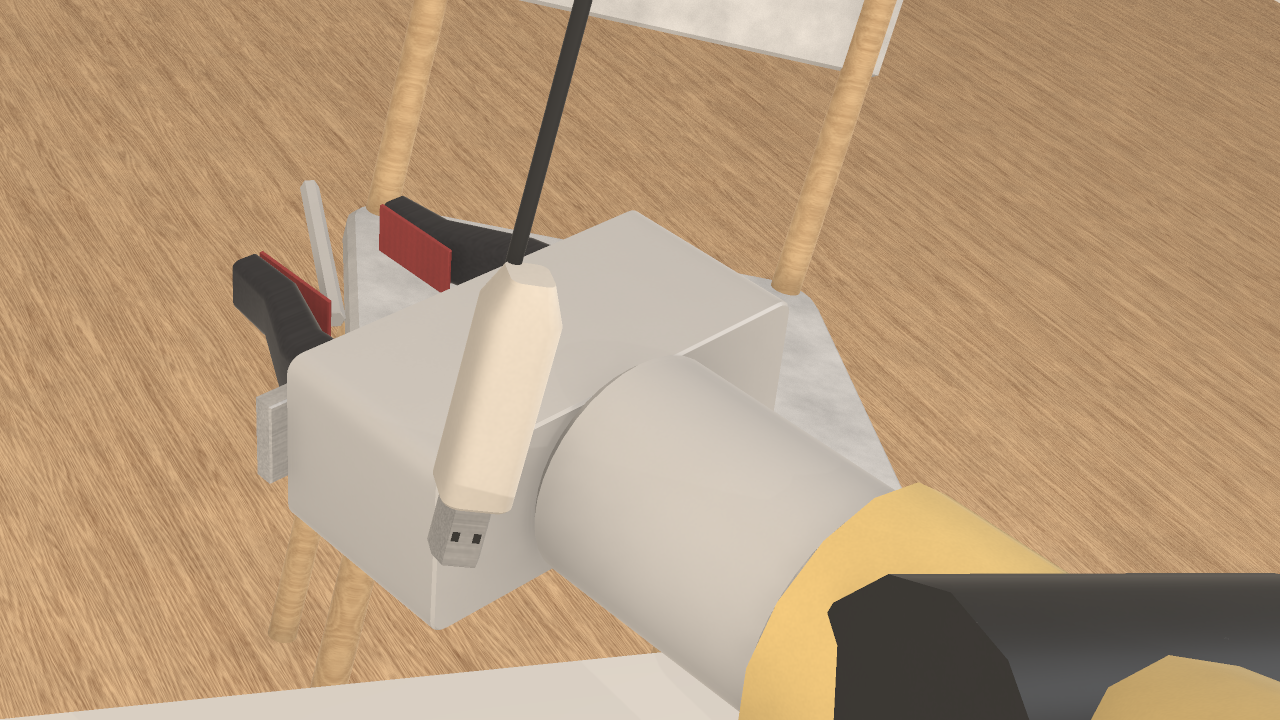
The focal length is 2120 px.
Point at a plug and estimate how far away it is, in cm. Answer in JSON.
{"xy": [493, 408], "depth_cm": 32.4}
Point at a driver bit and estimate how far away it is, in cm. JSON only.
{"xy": [322, 250], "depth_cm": 57.7}
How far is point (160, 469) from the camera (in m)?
2.28
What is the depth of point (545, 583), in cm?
227.9
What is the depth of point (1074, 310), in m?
3.45
